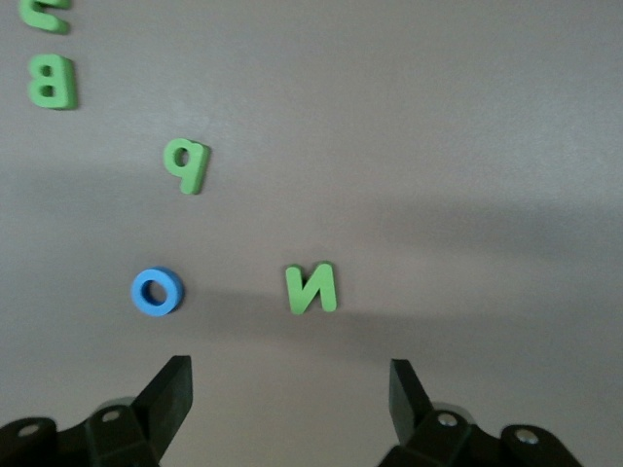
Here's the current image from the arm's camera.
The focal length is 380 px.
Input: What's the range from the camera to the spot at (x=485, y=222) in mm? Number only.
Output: 231
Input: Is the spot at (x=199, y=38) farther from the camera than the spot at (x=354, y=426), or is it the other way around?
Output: spot at (x=354, y=426)
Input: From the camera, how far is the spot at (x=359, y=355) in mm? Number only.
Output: 253
